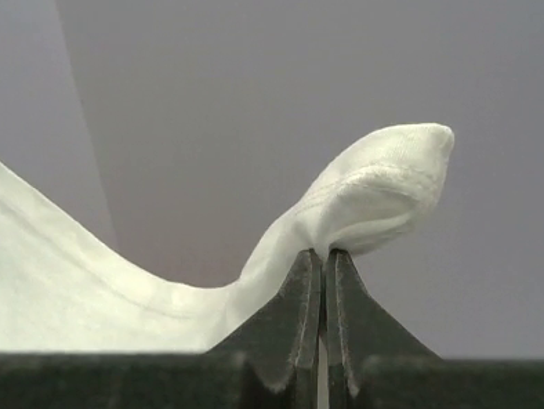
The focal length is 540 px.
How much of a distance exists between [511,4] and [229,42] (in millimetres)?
390

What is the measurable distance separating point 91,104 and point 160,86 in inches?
7.31

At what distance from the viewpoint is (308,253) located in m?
0.137

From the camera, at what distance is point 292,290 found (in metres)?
0.110

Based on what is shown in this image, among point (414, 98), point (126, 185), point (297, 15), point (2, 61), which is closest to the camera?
point (414, 98)

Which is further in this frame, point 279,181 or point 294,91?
point 279,181

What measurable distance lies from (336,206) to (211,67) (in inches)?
28.18

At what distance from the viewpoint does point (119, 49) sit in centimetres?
90.7

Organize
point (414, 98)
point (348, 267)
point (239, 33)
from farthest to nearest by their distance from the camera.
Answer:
point (239, 33) → point (414, 98) → point (348, 267)

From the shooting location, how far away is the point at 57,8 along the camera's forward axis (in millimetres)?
953

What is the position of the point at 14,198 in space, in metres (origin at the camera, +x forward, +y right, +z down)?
(0.387, -0.174, -0.004)

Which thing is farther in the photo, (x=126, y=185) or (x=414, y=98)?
(x=126, y=185)

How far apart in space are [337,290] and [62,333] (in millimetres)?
280

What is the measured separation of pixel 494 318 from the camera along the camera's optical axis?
0.669m

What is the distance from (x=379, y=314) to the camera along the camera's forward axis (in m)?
0.095

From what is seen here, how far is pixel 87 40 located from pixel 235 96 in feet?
1.037

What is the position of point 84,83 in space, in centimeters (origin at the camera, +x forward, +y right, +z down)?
(99.1, -32.8, -21.4)

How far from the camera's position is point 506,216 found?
614 mm

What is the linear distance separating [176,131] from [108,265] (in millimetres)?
566

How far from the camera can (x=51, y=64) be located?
95.2cm

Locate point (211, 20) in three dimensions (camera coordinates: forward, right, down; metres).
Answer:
(0.778, -0.084, -0.262)

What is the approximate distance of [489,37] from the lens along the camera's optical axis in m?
0.561
